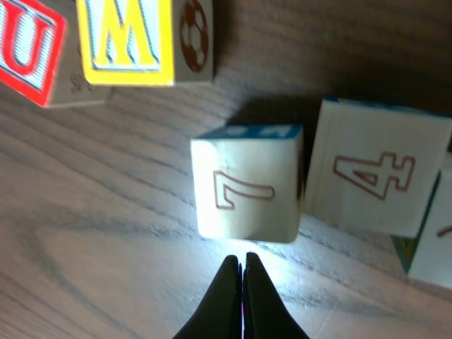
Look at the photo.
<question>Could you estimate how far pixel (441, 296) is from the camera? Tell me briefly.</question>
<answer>Approximately 0.104m.</answer>
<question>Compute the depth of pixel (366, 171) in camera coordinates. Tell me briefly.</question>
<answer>Its depth is about 0.072m.</answer>
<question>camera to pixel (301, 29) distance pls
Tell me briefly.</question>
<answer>0.096m.</answer>
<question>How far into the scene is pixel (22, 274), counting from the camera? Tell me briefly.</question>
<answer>About 0.171m.</answer>
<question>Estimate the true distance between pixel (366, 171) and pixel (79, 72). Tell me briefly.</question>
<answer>Straight line: 0.094m.</answer>
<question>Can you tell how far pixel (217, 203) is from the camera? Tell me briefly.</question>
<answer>0.086m or so.</answer>
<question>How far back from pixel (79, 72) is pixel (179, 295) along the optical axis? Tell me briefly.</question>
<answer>Roughly 0.038m farther from the camera.</answer>
